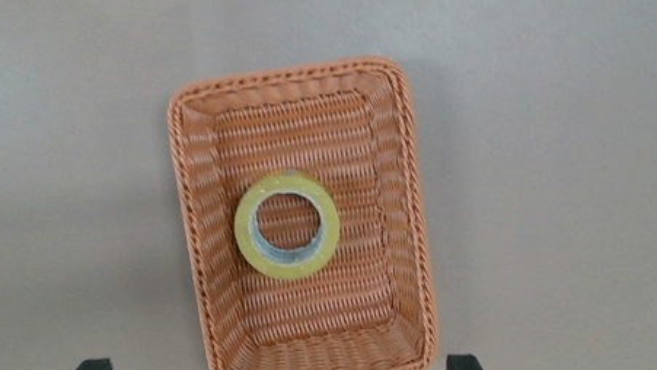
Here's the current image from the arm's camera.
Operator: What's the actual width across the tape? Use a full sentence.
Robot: The span of the tape from edge to edge is 4 inches.
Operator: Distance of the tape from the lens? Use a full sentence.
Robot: The tape appears at a camera distance of 24 inches.
